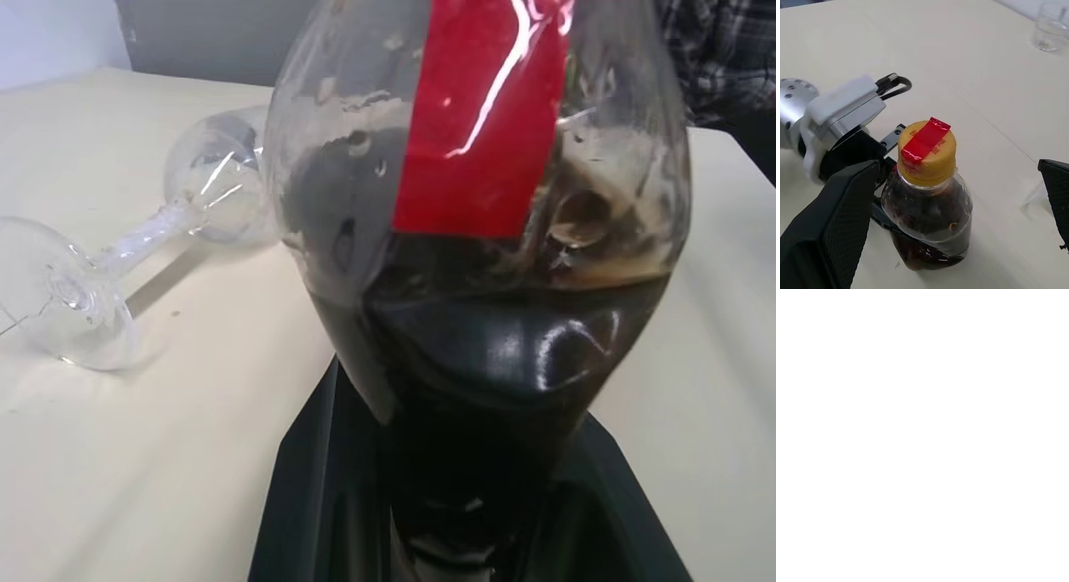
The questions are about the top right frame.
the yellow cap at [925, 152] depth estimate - 0.106 meters.
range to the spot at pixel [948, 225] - 0.134 meters.
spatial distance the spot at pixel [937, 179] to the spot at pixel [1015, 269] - 0.196 meters.
